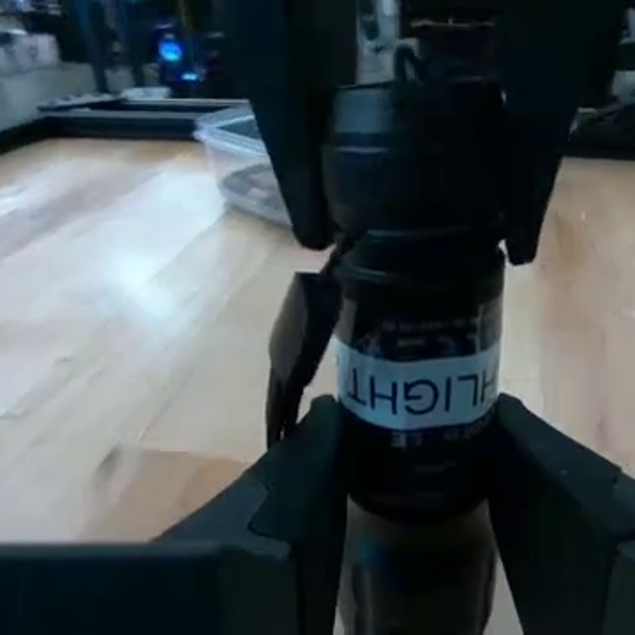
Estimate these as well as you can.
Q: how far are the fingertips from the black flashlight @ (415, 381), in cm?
2.7

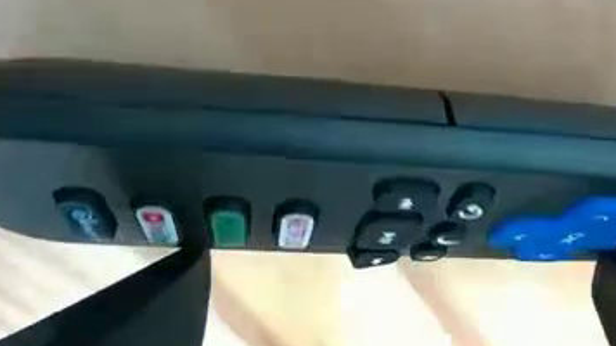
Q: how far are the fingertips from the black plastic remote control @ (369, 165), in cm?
4.6

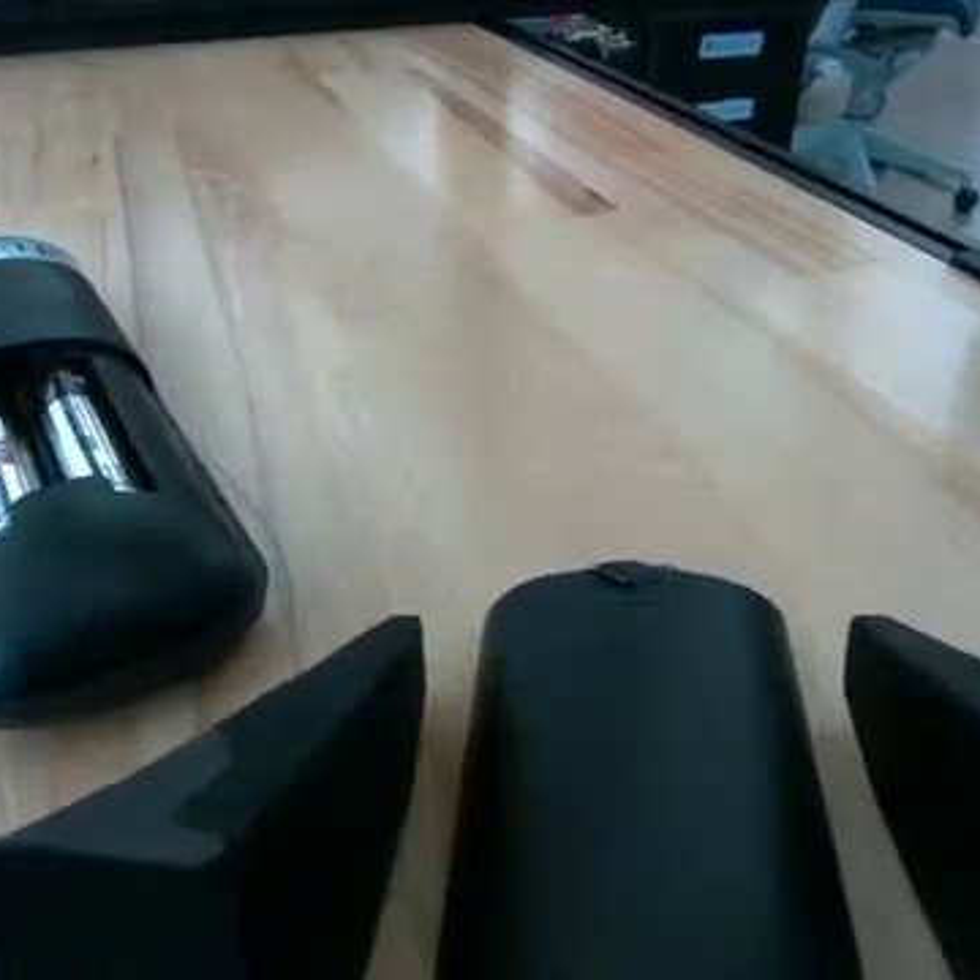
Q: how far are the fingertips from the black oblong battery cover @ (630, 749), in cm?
2.4

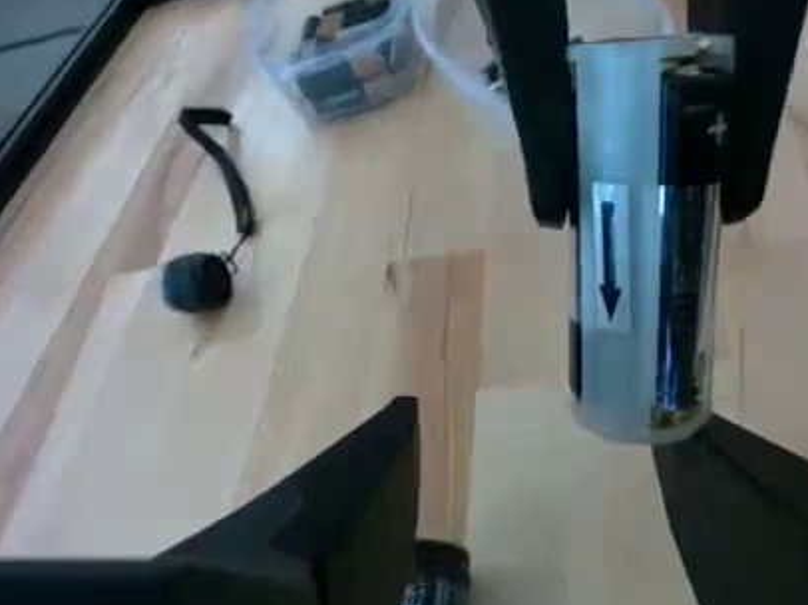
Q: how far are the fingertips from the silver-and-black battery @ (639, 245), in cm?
4.4

